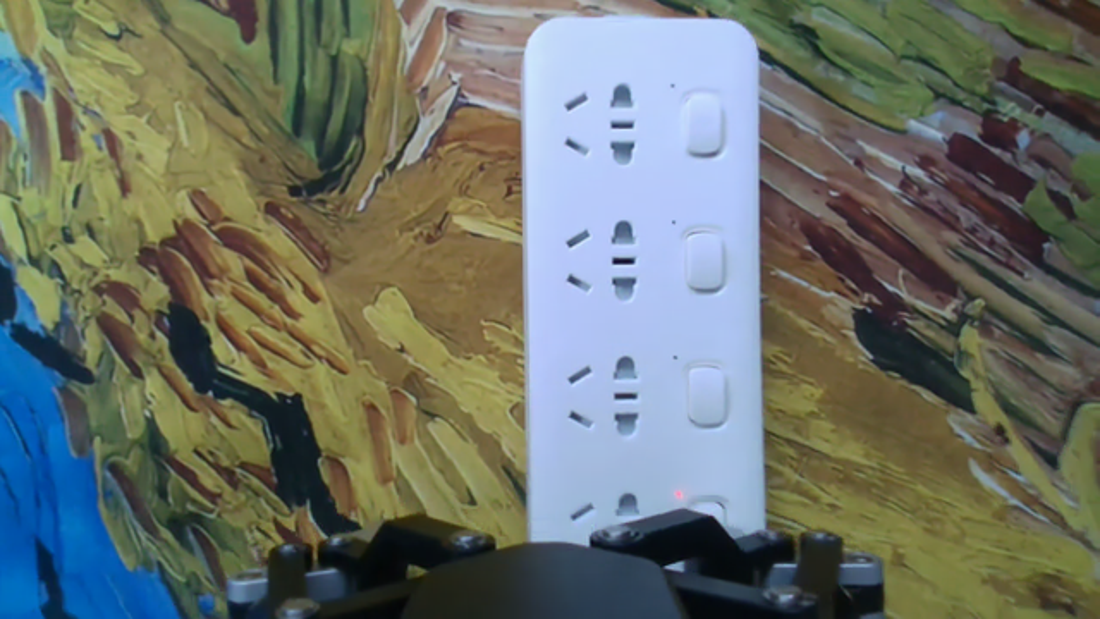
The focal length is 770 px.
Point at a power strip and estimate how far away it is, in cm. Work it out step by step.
Location: (640, 85)
Edge pixels: (524, 281), (758, 277)
Size in the image = sqrt((758 - 524)^2 + (281 - 277)^2) = 234 px
Actual size ≈ 7.2 cm
Depth = focal length * actual size / size in the image = 770 * 7.2 / 234 = 23.7 cm
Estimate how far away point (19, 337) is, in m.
0.250
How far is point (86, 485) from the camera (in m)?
0.252
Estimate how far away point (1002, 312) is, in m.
0.277
